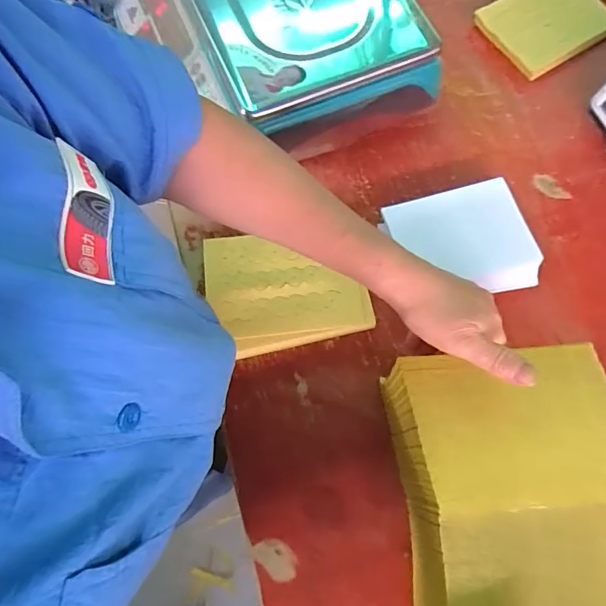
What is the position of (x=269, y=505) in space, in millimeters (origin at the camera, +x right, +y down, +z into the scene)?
(-32, 195, 423)

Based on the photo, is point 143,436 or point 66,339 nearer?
point 66,339

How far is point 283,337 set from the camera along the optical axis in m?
0.460

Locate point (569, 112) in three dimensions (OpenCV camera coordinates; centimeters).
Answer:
(34.3, -24.3, 57.3)

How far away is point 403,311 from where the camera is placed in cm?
33.5

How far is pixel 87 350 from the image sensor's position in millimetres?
226

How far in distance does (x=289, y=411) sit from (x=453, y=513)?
19.5cm

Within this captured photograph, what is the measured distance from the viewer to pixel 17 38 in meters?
0.224

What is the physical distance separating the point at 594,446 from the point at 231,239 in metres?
0.389

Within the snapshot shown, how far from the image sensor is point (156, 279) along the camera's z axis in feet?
0.898

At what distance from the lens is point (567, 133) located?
563mm

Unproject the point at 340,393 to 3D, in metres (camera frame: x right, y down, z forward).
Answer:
(0.040, 0.096, 0.466)

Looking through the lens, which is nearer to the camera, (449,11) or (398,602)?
(398,602)

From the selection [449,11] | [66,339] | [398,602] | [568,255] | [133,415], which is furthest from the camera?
[449,11]

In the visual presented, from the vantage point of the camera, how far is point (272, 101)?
469 mm

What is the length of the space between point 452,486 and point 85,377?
0.260 meters

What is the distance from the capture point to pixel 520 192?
538 mm

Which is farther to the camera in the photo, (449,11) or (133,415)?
(449,11)

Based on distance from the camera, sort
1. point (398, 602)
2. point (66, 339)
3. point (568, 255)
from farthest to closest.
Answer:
point (568, 255) > point (398, 602) > point (66, 339)

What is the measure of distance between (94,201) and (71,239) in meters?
0.024

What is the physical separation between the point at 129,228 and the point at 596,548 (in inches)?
15.19

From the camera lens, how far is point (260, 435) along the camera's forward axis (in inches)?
17.73

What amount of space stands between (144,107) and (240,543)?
1.241 m
